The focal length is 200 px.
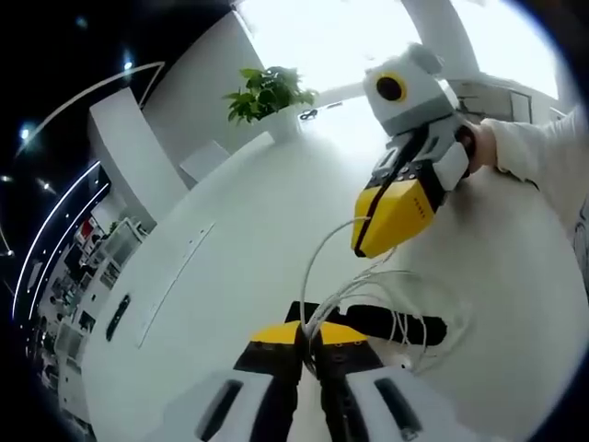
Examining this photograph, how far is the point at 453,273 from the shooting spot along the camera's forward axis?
12.0 centimetres

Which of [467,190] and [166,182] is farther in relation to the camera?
[166,182]

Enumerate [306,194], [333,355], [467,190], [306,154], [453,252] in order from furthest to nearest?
[306,154] > [306,194] > [467,190] > [453,252] > [333,355]

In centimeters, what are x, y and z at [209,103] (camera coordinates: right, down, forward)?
(-121.0, -164.5, 185.6)

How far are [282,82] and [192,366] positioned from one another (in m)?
0.78

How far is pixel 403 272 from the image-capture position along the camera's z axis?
141mm

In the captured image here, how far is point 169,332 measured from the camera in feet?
0.62

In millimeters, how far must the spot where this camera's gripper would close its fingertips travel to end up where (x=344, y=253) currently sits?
79

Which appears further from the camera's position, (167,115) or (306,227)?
(167,115)

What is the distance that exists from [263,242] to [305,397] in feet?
0.63

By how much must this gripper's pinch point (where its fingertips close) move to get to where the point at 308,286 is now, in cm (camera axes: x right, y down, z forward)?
(0.7, -0.1, 4.8)

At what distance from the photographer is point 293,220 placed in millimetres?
262

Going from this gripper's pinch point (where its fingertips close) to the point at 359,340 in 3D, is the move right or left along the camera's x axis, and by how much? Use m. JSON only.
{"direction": "right", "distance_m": 0.030}

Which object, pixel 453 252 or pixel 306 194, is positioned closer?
pixel 453 252

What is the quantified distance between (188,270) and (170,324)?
0.345 feet

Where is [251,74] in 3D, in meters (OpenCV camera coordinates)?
(-0.200, -0.605, 0.538)

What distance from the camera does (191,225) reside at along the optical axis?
43.7cm

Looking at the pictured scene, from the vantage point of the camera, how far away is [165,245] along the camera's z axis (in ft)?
1.42

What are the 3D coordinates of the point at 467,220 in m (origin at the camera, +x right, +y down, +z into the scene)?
(0.166, -0.012, 0.144)

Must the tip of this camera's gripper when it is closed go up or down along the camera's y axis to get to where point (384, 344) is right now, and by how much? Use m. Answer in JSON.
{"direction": "down", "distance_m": 0.026}

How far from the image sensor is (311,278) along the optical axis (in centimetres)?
17.8

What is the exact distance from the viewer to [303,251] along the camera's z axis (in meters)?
0.21

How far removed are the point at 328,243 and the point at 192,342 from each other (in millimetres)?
192

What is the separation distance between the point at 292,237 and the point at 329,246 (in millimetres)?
55

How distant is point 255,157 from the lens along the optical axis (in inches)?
26.91

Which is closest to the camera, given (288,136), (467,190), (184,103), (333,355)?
(333,355)

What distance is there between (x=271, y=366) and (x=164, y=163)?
2.85 meters
